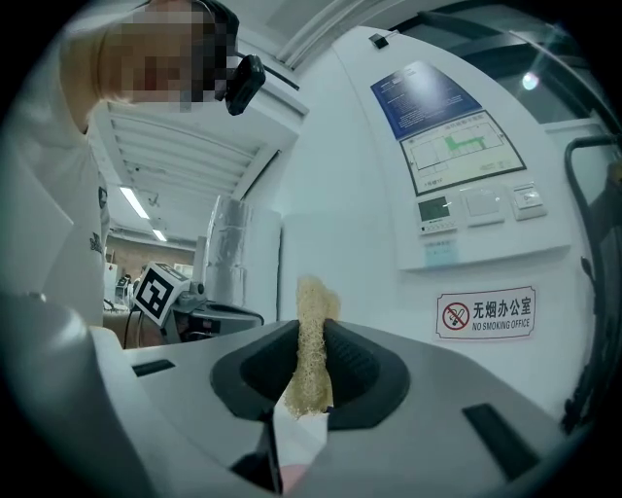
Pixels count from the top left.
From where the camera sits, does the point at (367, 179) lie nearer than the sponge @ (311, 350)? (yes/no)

No.

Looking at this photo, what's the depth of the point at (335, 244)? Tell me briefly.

Looks like 54.6 cm.

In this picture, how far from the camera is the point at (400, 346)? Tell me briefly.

Roughly 6.1 cm from the viewpoint.

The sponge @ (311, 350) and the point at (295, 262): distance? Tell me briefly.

Roughly 61.2 cm.

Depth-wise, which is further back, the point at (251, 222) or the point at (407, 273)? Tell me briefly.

The point at (251, 222), I'd say.

